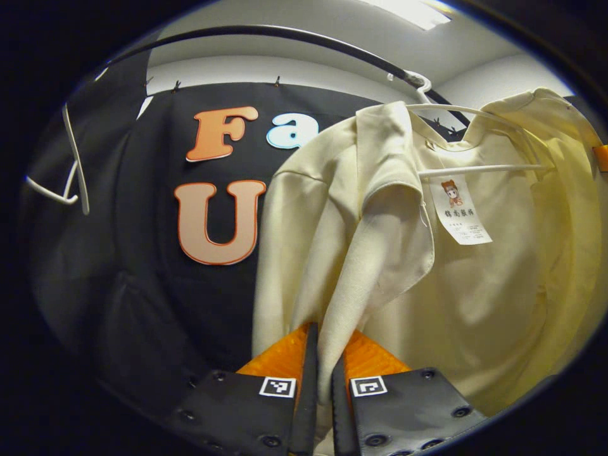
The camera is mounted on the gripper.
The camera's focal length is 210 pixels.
Report the depth value at the point at x=278, y=105. [mm] Depth: 775 mm.
Is it the point at x=396, y=280 or the point at x=214, y=245 that's farther from the camera? It would be the point at x=214, y=245.
How far do you reckon the point at x=313, y=154 is from the point at x=177, y=342 in mm? It comes to 847 mm.
